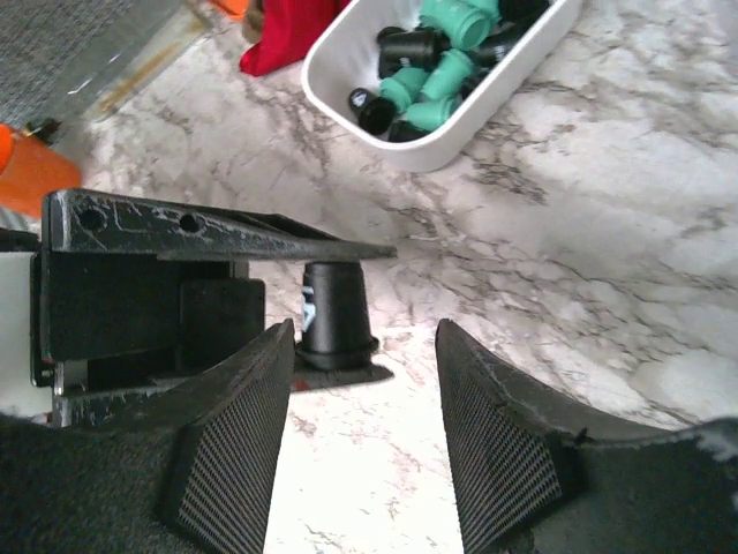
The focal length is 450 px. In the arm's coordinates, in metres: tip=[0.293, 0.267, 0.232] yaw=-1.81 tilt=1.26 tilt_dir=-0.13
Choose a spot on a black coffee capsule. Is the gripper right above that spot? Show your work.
Black coffee capsule: pixel (334, 306)
Going straight down, the gripper lands at: (459, 400)
Error right in the image ~ -0.017 m
Error up in the image ~ 0.019 m
Image right, in the arm's axes = (cos(yaw), sin(yaw)) = (cos(-1.81), sin(-1.81)) = (-0.237, -0.972)
Image up, in the arm's axes = (-sin(yaw), cos(yaw)) = (0.972, -0.237)
Move = error right * image right + error up * image up = -0.017 * (-0.237, -0.972) + 0.019 * (0.972, -0.237) = (0.022, 0.012) m
Target = tip + move = (0.293, 0.267) + (0.022, 0.012) = (0.315, 0.279) m
Distance to move = sqrt(0.022**2 + 0.012**2) = 0.025 m
Lined up (within 0.02 m)? 0.025 >= 0.02, so no
